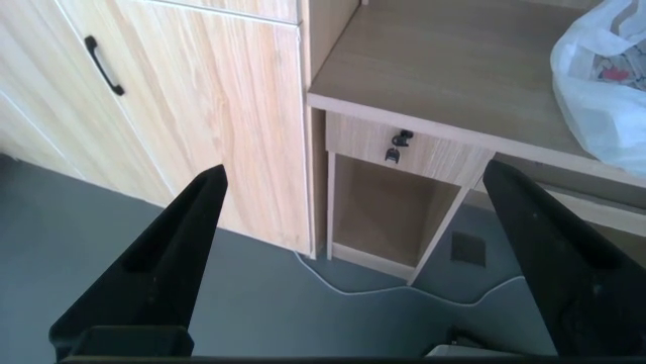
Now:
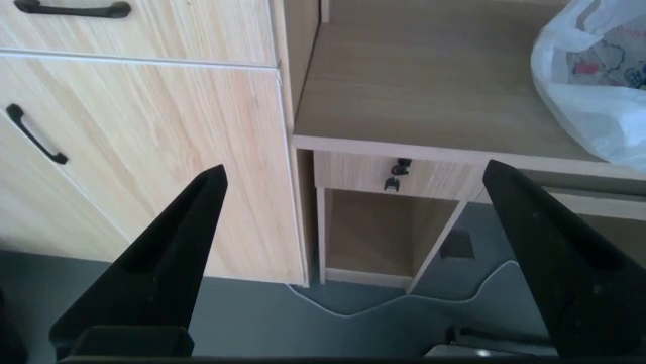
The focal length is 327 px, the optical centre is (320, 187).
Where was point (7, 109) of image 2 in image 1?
[85, 39]
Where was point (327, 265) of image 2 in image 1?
[334, 240]
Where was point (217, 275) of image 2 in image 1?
[234, 230]
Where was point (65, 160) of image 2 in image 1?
[122, 92]
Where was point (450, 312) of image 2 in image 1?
[447, 312]
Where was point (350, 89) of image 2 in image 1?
[370, 62]
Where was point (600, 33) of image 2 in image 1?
[634, 40]
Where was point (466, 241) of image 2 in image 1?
[480, 248]
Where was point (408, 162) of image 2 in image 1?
[410, 134]
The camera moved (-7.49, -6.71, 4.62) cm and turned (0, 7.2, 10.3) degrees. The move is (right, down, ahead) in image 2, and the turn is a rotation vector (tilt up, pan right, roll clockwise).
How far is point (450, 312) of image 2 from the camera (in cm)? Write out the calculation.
Same point in image 1: (447, 312)
Lens distortion: small
Without the rotation = (447, 312) rotated by (0, -7.2, -10.3) degrees = (421, 287)
Parallax in x = 421 - 450 = -29 px
Pixels from centre = 421 - 320 = 101 px
Depth = (focal length * move right - pixels from centre * move ahead) / parallax = (327 * (-7.49) - 101 * 4.62) / (-29) = (-2449.23 - 466.62) / (-29) = -2915.85 / (-29) = 100.5 cm
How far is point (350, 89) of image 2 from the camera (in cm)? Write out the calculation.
Same point in image 1: (370, 62)
Lens distortion: small
Without the rotation = (370, 62) rotated by (0, -7.2, -10.3) degrees = (306, 60)
Parallax in x = 306 - 350 = -44 px
Pixels from centre = 306 - 320 = -14 px
Depth = (focal length * move right - pixels from centre * move ahead) / parallax = (327 * (-7.49) - (-14) * 4.62) / (-44) = (-2449.23 - (-64.68)) / (-44) = -2384.55 / (-44) = 54.2 cm
